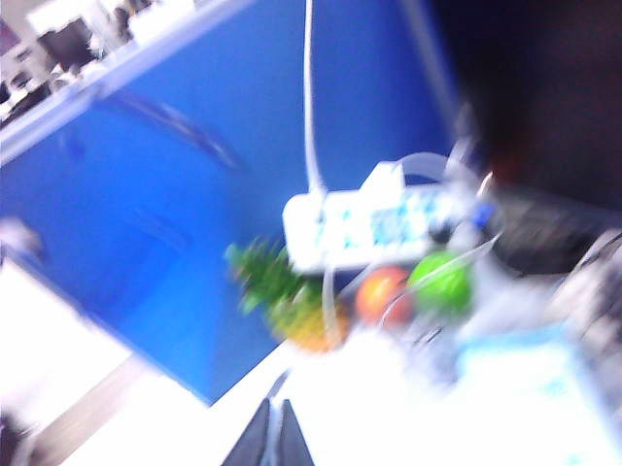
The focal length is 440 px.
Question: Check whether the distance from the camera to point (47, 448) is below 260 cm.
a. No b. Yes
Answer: b. Yes

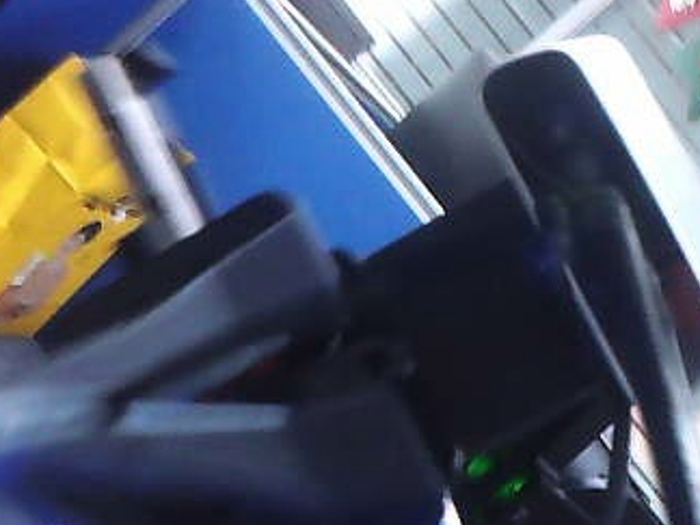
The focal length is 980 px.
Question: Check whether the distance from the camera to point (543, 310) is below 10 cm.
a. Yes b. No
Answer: b. No

